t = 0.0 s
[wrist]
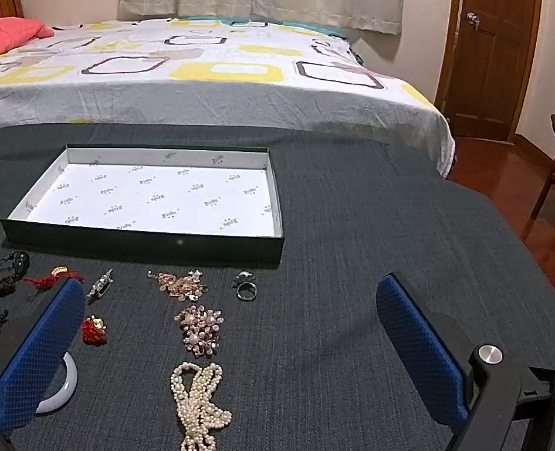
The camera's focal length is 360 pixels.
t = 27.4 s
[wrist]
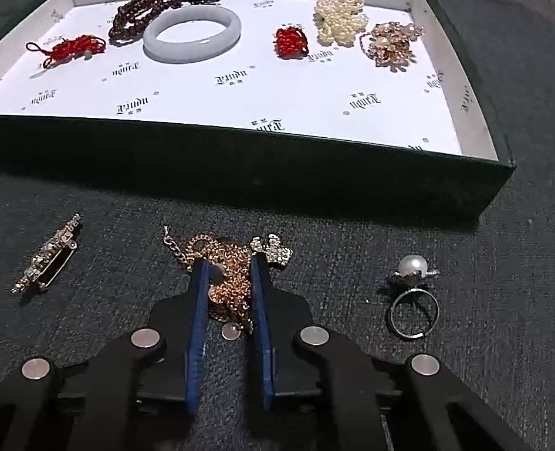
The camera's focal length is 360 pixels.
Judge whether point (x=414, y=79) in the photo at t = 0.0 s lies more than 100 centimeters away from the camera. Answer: yes
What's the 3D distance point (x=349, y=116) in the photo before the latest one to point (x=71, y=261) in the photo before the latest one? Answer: ~60.0 centimeters
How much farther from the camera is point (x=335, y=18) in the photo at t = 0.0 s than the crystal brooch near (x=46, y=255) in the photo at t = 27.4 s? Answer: 164.9 centimeters
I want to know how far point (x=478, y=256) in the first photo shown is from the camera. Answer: ~42.6 centimeters
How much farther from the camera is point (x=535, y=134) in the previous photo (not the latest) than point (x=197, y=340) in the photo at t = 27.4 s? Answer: 206.7 centimeters
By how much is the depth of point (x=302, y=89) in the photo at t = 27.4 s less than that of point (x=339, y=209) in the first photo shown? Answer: 30.0 centimeters
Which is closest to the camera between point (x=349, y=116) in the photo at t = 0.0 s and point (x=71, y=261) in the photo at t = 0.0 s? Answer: point (x=71, y=261) in the photo at t = 0.0 s
